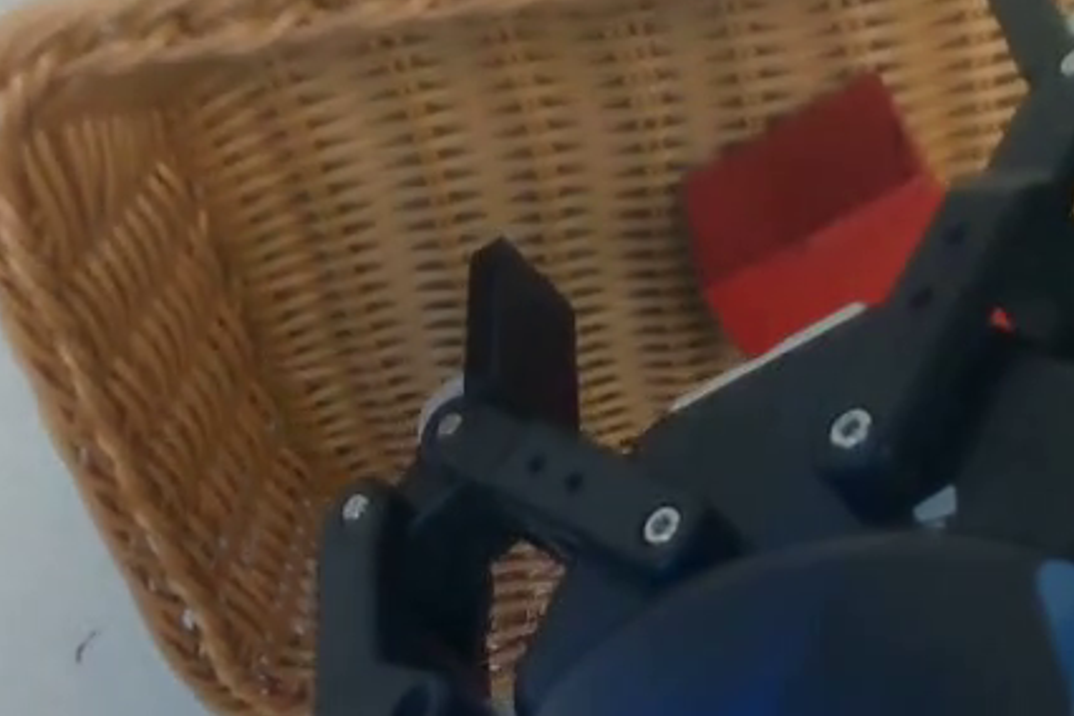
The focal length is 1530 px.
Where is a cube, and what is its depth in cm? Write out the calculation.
Pixel: (802, 213)
Endpoints: (700, 281), (920, 157)
Apparent size = √((920 − 700)² + (281 − 157)²) = 253 px
Real size ≈ 5.1 cm
Depth = focal length × real size ÷ apparent size = 1530 × 5.1 ÷ 253 = 30.8 cm
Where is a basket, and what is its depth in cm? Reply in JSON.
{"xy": [160, 288], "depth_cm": 33.7}
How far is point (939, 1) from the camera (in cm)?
33.1
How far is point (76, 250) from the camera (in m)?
0.31
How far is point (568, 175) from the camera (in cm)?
34.9
